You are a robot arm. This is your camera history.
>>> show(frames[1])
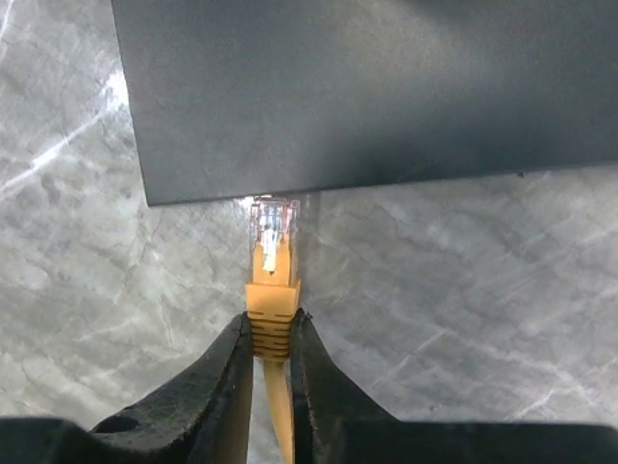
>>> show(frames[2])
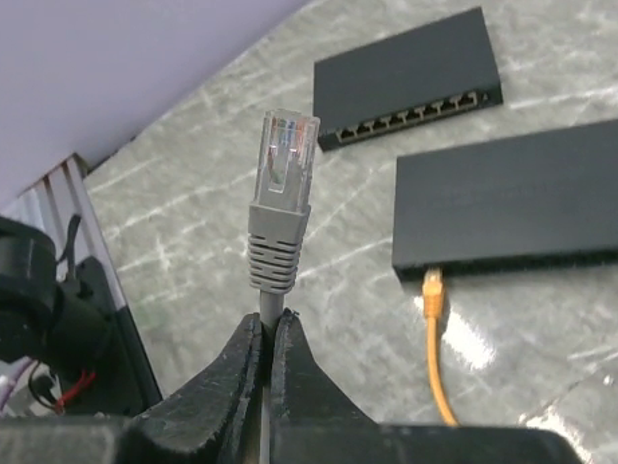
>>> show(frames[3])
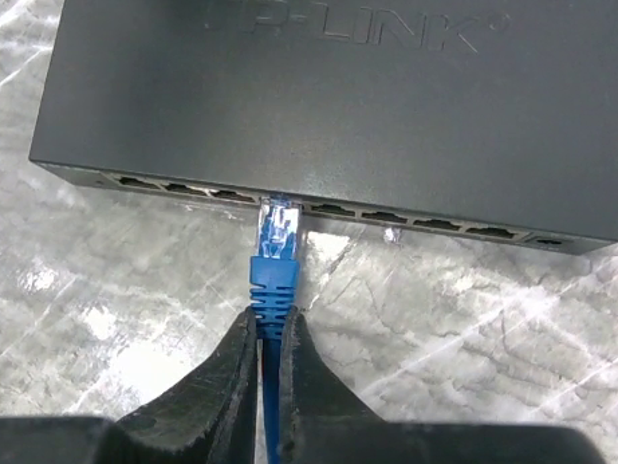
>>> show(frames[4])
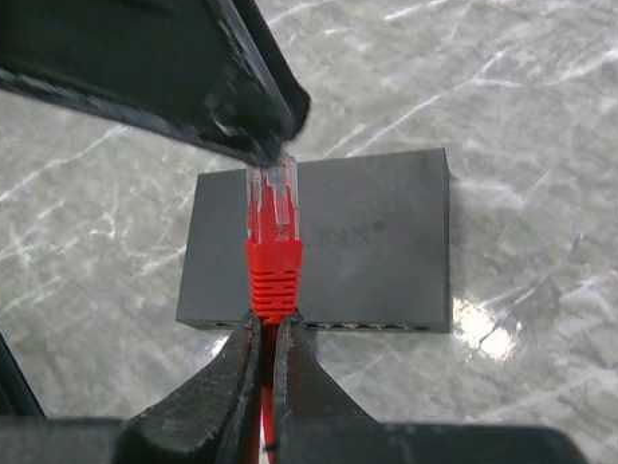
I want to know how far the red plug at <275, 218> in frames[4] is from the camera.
133 mm
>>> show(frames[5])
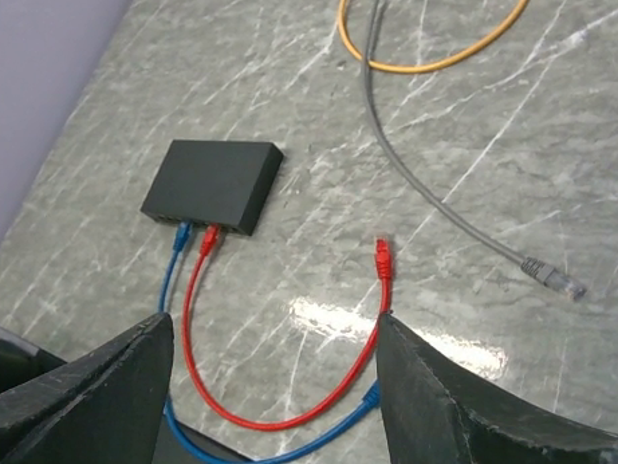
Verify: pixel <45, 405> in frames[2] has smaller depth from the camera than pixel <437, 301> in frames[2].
nope
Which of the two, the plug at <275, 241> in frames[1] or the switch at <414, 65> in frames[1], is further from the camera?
the plug
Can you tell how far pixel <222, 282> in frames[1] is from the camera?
151 mm
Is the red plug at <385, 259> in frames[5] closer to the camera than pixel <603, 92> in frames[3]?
nope
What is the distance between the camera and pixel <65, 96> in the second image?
617 mm
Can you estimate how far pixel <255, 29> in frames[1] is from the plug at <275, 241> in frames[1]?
49 mm
